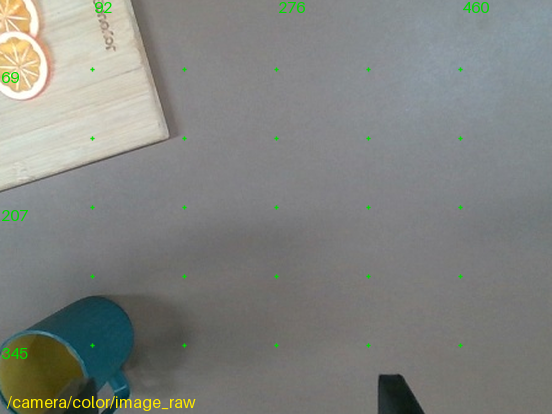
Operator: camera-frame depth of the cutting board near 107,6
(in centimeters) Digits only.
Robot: 40.4
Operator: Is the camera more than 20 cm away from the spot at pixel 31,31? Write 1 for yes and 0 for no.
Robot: 1
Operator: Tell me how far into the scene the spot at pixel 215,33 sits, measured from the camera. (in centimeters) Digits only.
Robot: 41.2
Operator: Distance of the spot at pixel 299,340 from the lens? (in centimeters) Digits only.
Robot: 43.6
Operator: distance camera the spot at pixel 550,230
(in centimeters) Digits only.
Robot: 40.0
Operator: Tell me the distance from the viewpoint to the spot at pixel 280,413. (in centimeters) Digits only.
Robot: 44.7
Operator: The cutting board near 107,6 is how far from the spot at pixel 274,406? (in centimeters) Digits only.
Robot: 38.9
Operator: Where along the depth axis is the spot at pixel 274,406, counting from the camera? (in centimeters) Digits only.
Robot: 44.7
